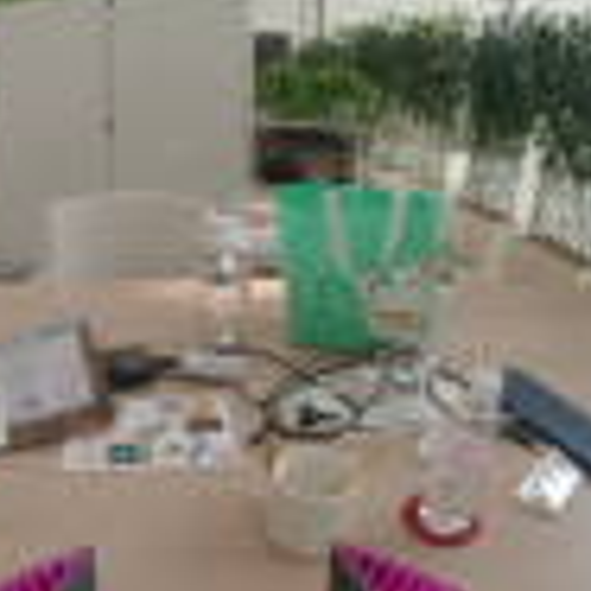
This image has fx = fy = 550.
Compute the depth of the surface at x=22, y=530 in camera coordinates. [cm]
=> 46.7 cm
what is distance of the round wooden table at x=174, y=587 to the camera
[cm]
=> 43.6 cm
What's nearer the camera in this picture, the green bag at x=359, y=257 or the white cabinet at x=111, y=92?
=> the green bag
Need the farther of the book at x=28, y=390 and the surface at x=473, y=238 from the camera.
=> the surface at x=473, y=238
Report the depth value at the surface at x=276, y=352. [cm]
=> 88.4 cm
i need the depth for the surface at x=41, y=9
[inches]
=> 99.4 in
